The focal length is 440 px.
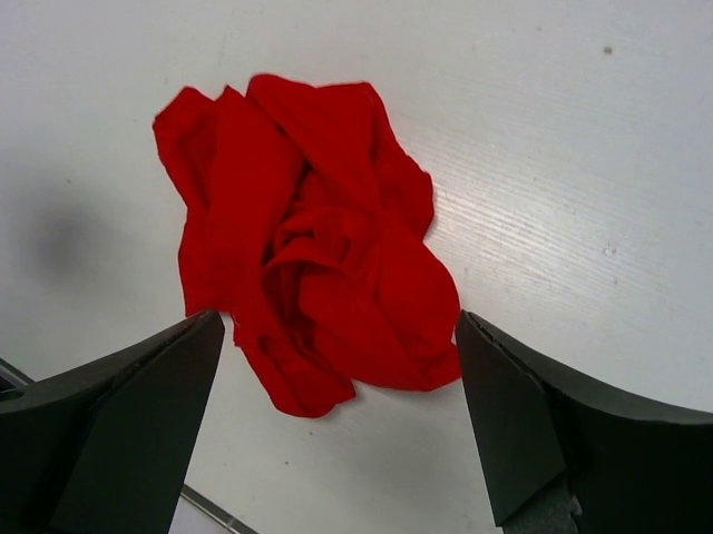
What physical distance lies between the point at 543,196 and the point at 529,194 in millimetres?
10

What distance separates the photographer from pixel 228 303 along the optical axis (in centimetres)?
35.4

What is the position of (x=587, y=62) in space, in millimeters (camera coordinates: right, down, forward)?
(181, -166, 338)

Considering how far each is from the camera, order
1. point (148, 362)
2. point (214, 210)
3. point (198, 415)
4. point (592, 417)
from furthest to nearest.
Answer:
point (214, 210)
point (198, 415)
point (148, 362)
point (592, 417)

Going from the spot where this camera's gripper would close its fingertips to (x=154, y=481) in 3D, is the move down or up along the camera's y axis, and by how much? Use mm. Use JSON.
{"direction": "down", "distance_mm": 32}

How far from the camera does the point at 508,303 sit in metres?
0.339

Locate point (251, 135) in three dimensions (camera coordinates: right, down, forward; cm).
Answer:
(-8.3, -10.9, 34.1)

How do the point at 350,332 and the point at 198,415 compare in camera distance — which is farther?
the point at 350,332

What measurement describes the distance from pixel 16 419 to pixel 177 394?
0.180 feet

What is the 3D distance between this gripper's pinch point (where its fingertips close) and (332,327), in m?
0.136

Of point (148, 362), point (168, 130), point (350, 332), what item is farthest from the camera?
point (168, 130)

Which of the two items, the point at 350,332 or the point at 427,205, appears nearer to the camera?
the point at 350,332

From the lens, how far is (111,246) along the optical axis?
0.446 m

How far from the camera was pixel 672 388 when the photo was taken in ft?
0.999

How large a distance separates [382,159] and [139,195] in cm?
26.4

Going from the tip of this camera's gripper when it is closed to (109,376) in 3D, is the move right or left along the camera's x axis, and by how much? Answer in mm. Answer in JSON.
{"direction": "left", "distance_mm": 43}

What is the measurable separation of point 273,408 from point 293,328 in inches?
3.93

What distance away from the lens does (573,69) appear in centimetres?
34.1

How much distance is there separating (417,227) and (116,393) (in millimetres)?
288

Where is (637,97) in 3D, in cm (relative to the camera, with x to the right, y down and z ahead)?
(21.3, -13.4, 32.7)

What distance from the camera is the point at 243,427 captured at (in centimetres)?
38.9

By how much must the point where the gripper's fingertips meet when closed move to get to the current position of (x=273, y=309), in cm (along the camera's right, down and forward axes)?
(-5.3, 0.9, 16.3)

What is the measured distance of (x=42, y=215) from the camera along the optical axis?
47.6cm

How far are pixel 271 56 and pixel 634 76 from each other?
1.021ft

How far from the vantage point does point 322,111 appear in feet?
1.128

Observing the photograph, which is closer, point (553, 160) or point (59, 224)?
point (553, 160)

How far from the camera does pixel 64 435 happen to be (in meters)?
0.069
